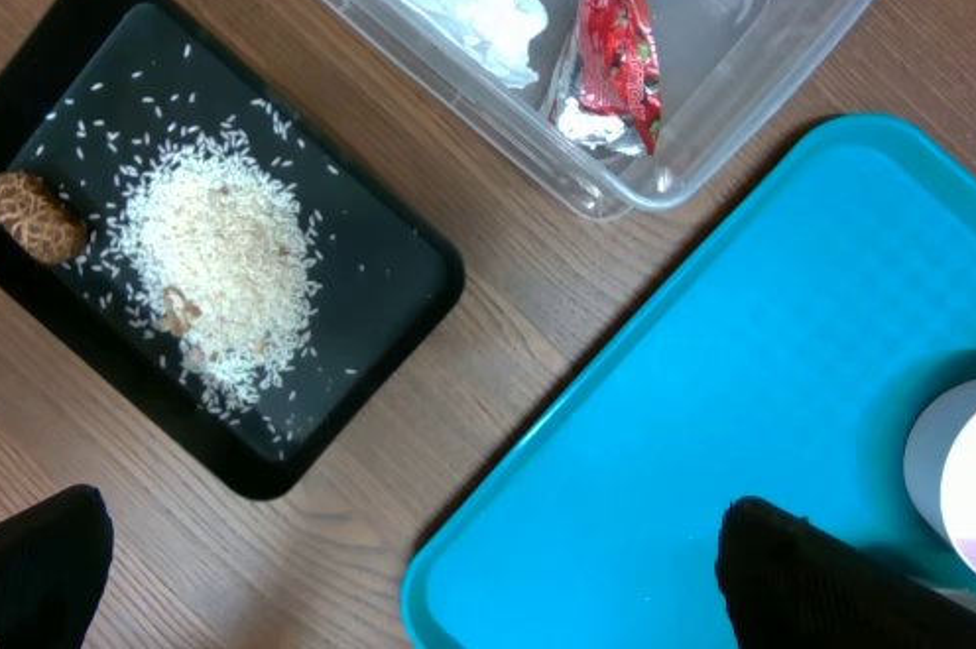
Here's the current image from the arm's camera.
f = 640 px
Where's the teal tray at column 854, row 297 relative to the claw, left or right?
[A] left
[B] right
[B]

Going 200 mm along the direction the fingers point: short of the teal tray still?
[A] No
[B] Yes
[B]

